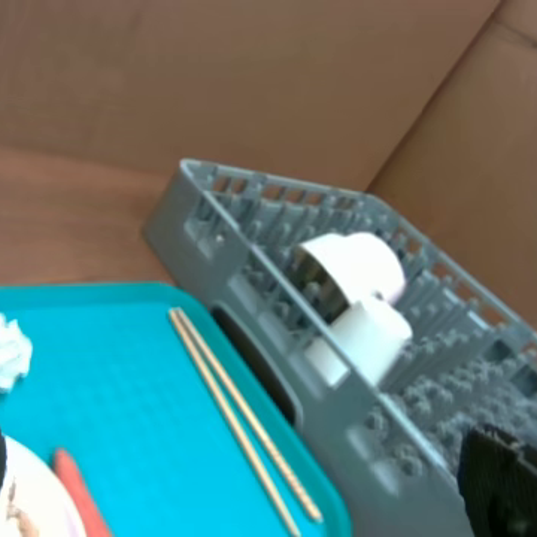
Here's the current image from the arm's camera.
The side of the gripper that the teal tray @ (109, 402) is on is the left.
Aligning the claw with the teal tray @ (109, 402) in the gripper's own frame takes 0.097 meters left and 0.190 meters down.
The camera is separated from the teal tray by 0.383 meters.
